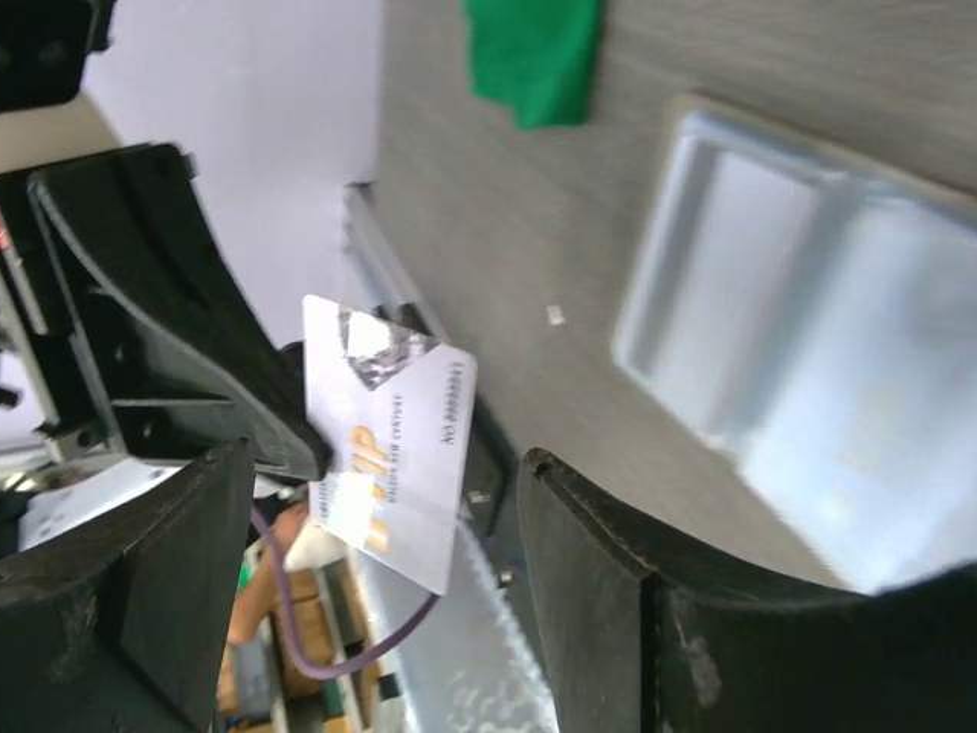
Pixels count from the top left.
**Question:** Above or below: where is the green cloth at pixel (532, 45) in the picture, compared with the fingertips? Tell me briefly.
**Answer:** In the picture, the green cloth at pixel (532, 45) is above the fingertips.

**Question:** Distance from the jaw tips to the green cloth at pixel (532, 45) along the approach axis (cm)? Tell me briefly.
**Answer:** About 21.7 centimetres along the axis.

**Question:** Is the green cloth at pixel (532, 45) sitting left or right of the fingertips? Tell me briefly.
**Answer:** My answer: right.

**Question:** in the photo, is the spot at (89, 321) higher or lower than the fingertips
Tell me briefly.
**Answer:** In the photo, the spot at (89, 321) appears higher than the fingertips.

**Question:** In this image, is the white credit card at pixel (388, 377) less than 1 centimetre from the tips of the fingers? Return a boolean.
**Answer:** False

